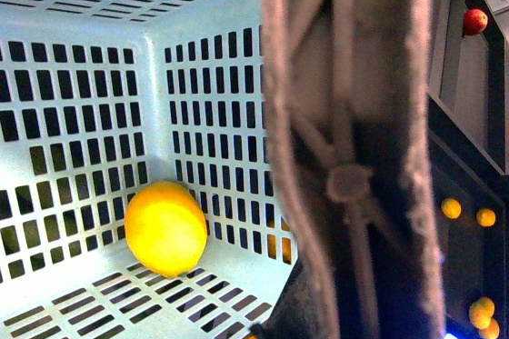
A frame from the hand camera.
With the gripper opened to 13 cm, will the lemon seen at x=164, y=228 fit between the fingers? Yes
Report the depth value at the lemon seen at x=164, y=228. Tell me briefly. The lemon seen at x=164, y=228 sits about 29.1 cm away.
